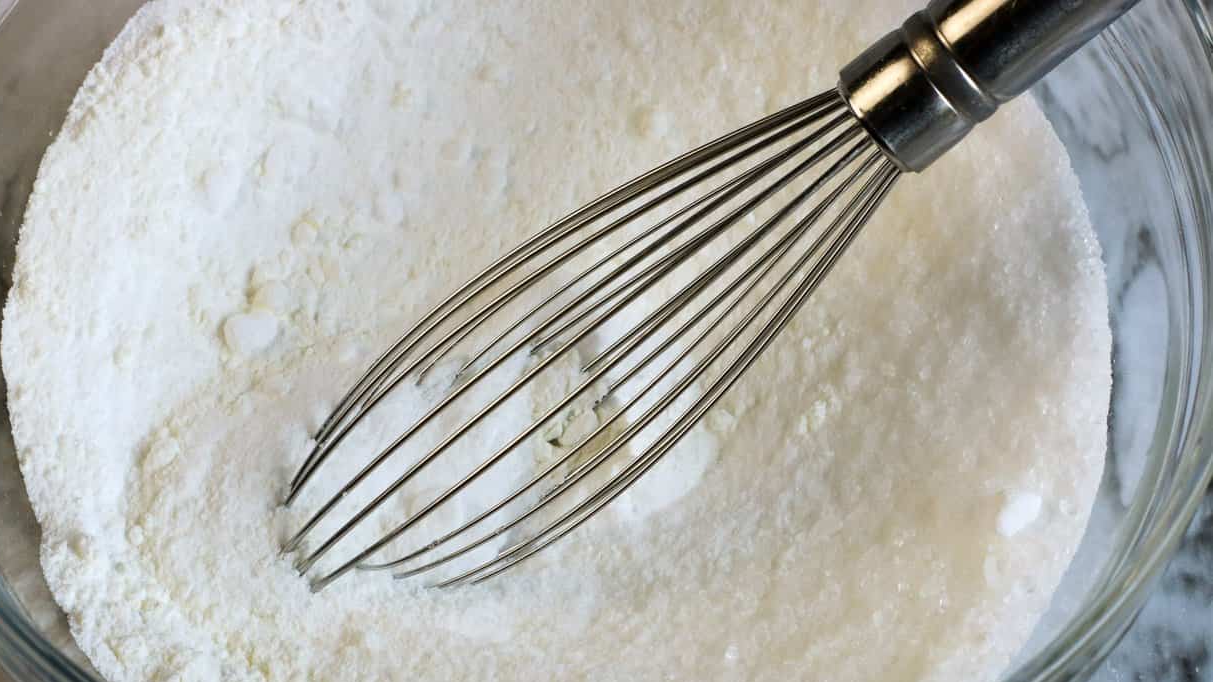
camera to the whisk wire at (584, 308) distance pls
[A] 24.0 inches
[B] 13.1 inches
B
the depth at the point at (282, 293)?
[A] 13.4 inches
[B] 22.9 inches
A
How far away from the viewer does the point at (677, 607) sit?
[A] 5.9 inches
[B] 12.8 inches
B
